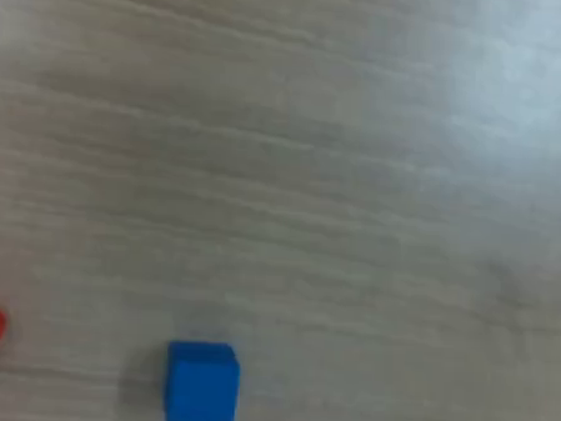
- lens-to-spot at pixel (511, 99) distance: 31.8 cm
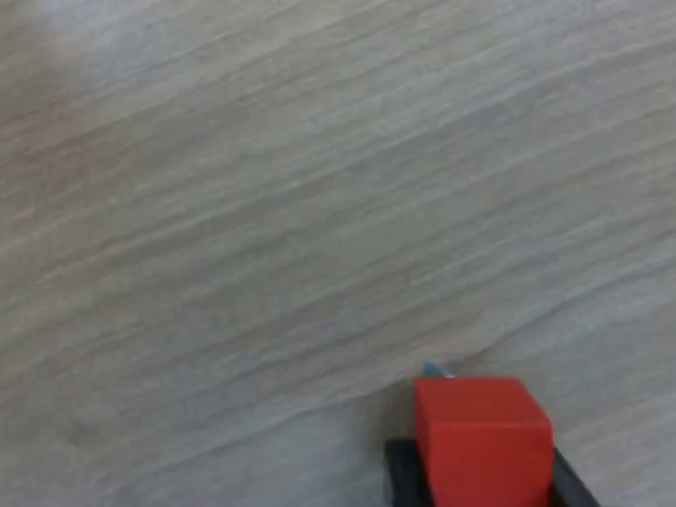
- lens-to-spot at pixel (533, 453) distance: 13.2 cm
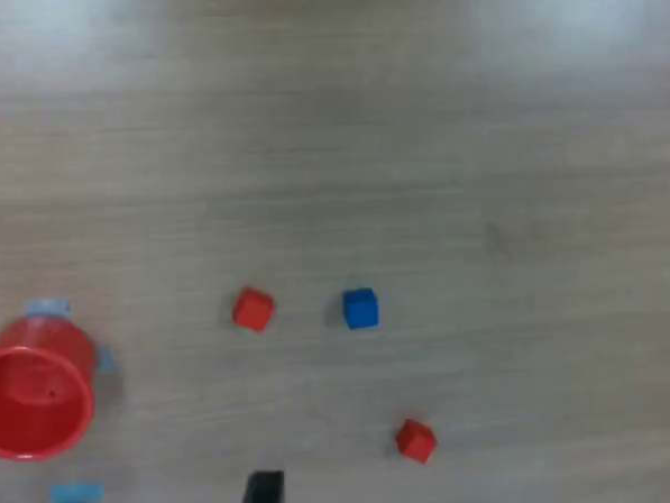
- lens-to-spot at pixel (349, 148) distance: 55.1 cm
